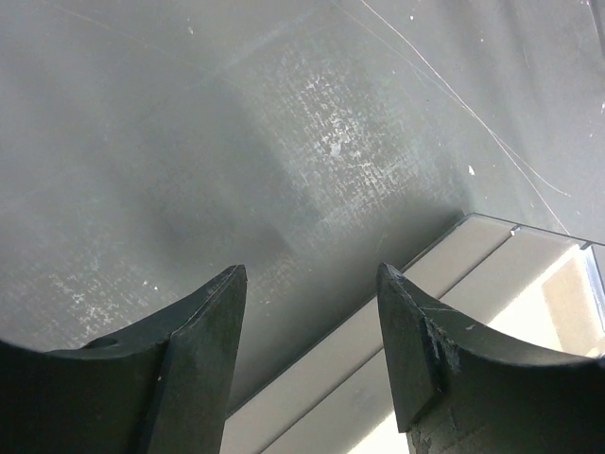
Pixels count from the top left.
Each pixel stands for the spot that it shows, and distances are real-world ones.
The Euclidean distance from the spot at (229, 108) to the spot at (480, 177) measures 6 inches.
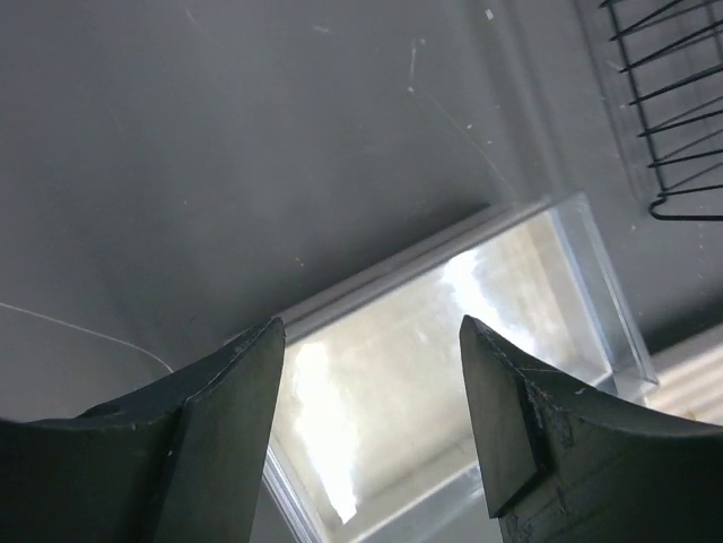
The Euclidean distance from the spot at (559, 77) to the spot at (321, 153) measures 8 inches.
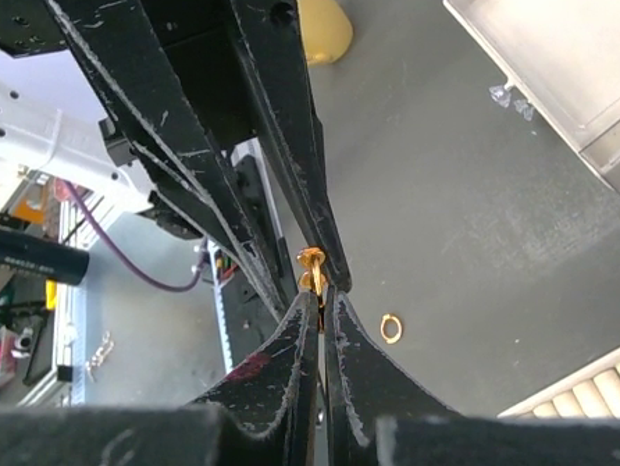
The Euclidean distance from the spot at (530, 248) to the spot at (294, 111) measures 12 inches.
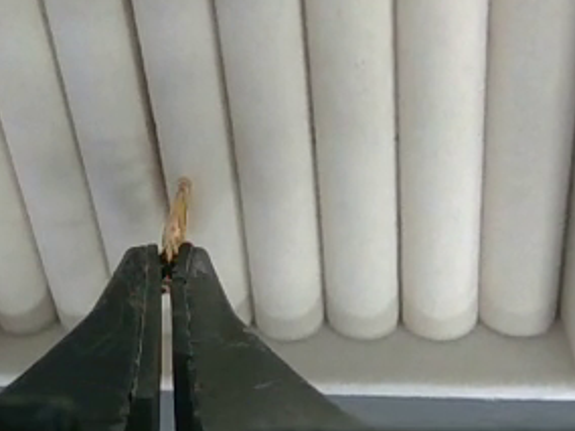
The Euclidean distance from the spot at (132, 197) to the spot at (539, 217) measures 3 inches.
